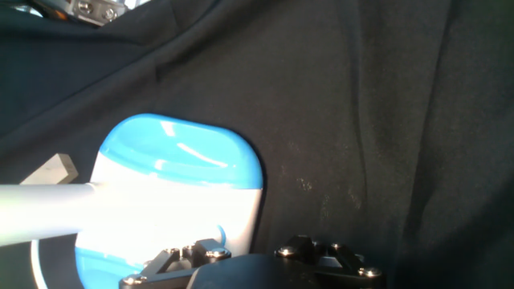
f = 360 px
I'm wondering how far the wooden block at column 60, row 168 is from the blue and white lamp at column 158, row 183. 11.3 cm
